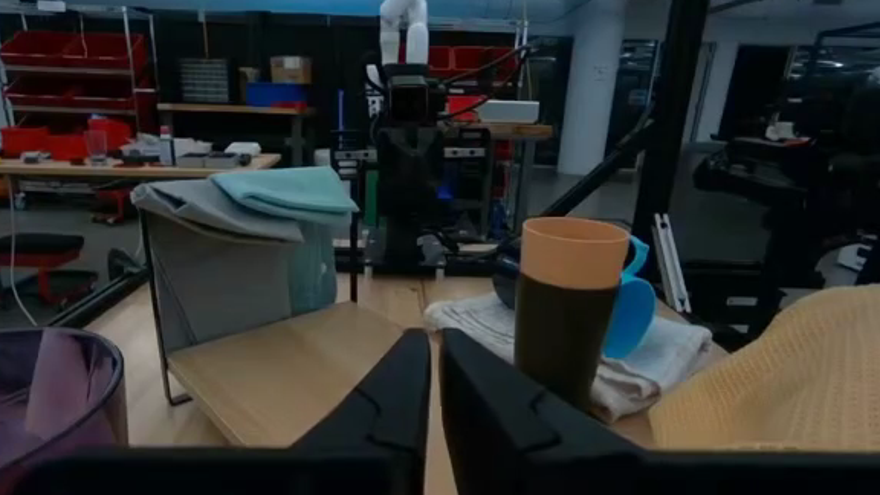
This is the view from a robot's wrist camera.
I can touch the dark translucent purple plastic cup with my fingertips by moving 191 millimetres to the left, 93 millimetres down and 119 millimetres forward.
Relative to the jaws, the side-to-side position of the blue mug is 215 millimetres to the right.
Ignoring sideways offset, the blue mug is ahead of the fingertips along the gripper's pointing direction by 333 millimetres.
